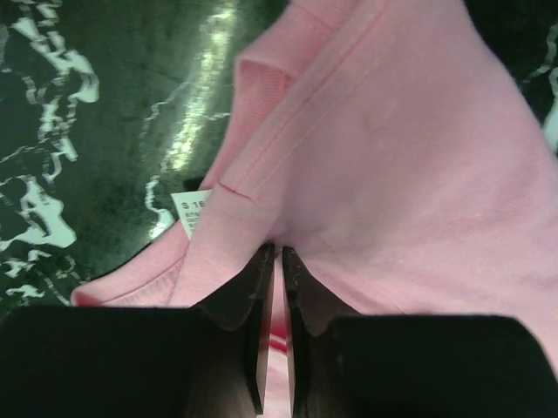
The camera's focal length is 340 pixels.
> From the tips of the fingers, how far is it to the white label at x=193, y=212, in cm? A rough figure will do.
4
